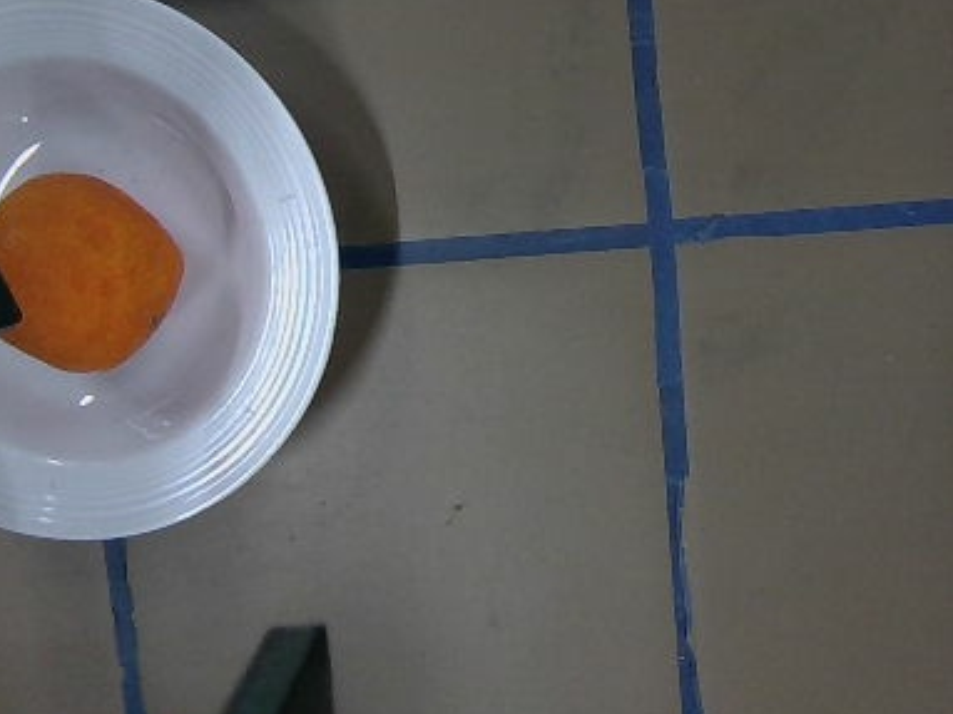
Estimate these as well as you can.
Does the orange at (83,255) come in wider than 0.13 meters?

no

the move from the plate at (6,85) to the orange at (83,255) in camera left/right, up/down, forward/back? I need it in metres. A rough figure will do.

right by 0.04; down by 0.07; back by 0.03

